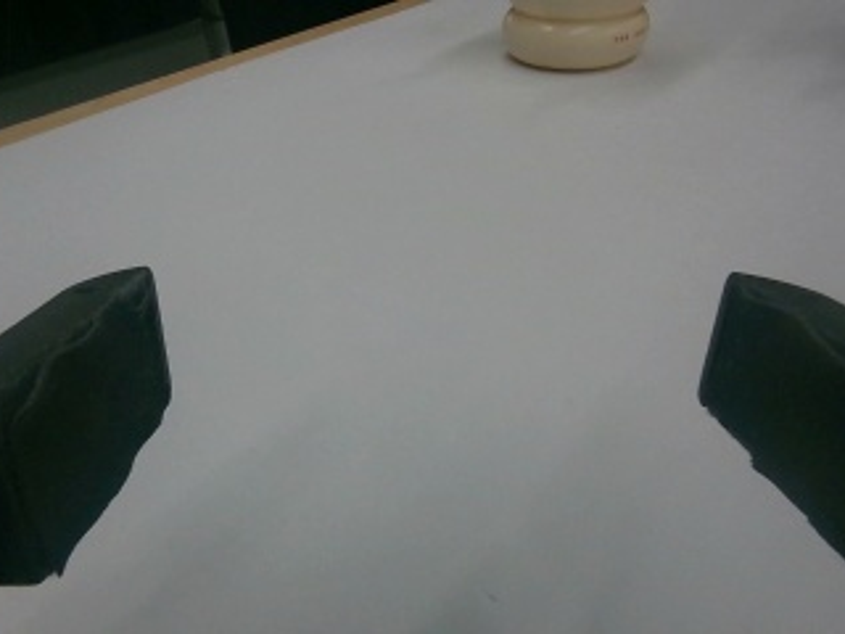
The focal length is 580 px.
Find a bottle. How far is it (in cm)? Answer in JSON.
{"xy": [566, 33], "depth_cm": 38.5}
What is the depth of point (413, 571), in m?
0.141
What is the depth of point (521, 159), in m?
0.308
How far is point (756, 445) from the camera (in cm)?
7.7
